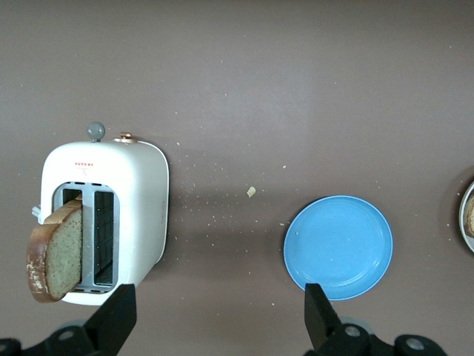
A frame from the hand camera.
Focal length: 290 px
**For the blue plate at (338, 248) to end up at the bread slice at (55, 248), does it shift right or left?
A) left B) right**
A

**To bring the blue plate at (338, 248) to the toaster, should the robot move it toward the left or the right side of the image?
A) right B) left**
B

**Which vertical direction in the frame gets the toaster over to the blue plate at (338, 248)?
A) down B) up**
A

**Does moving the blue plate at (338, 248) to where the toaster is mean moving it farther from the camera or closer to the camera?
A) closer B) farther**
A

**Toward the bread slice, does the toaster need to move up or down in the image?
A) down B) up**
A

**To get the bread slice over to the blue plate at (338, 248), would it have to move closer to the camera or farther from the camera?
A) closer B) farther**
B

